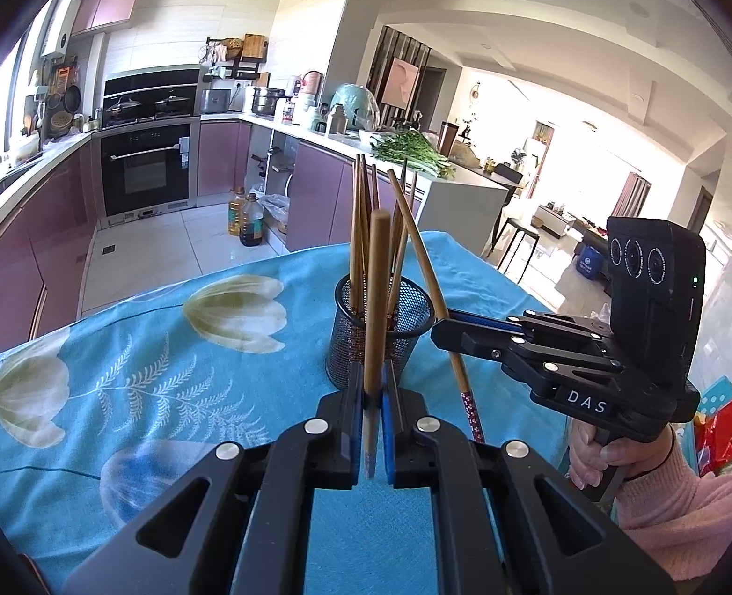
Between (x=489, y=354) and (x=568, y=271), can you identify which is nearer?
(x=489, y=354)

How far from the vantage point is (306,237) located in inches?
54.97

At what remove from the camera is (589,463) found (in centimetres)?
12.5

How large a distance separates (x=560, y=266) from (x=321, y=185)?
361.6 centimetres

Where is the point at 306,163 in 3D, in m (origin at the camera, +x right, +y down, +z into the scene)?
(-0.281, -0.634, 1.240)

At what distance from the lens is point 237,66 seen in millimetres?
1756

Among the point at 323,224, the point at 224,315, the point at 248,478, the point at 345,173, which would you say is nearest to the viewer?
the point at 248,478

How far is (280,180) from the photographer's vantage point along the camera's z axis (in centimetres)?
160.1

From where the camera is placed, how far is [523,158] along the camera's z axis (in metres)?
4.86

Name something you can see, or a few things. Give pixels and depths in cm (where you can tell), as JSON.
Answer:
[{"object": "turquoise floral tablecloth", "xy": [156, 368], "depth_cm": 22.0}, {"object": "smooth wooden chopstick", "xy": [377, 293], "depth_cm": 9.7}, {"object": "round black wire-mesh holder", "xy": [403, 347]}]

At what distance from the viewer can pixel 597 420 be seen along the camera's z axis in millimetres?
89

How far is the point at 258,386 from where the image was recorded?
9.77 inches

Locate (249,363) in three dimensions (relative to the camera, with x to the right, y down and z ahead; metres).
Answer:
(-0.116, 0.066, 0.265)

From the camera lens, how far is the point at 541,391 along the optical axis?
10.8cm

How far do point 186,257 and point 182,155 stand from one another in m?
0.87

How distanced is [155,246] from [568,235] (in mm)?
5531

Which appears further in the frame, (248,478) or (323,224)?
(323,224)

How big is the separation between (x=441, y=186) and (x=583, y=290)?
3.28 metres
